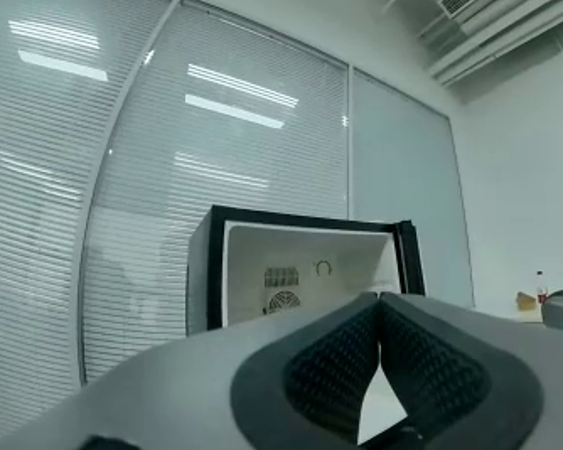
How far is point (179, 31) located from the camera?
105.6 centimetres

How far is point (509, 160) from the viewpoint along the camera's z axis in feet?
4.65

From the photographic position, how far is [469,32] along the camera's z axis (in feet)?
3.99

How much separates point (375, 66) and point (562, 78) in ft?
5.04

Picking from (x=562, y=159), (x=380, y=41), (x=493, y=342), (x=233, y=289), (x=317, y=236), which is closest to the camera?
(x=493, y=342)

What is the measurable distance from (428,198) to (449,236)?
0.33 metres

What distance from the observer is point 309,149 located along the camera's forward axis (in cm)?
123.9

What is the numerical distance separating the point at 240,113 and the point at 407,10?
6.939ft

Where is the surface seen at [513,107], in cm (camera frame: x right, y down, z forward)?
(185.9, -91.7, 134.7)

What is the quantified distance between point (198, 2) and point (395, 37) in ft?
5.11

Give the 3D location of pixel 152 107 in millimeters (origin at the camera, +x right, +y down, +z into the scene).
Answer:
(-562, -451, 1007)

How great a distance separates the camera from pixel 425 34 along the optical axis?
5.599 feet

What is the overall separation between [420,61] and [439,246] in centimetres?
163.9

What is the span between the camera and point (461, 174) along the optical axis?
5.449ft

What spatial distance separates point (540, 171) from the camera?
3.891ft

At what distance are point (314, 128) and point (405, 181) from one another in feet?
2.24

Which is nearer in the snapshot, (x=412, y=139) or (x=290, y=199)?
(x=290, y=199)

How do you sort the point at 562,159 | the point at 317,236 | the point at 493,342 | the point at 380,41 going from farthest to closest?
the point at 380,41, the point at 562,159, the point at 317,236, the point at 493,342

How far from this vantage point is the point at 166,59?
1.03m

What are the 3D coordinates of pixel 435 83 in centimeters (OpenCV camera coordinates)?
(131.3, -124.5, 172.5)

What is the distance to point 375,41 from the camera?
59.62 inches

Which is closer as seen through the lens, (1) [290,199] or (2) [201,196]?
(2) [201,196]

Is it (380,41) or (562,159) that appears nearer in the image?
(562,159)
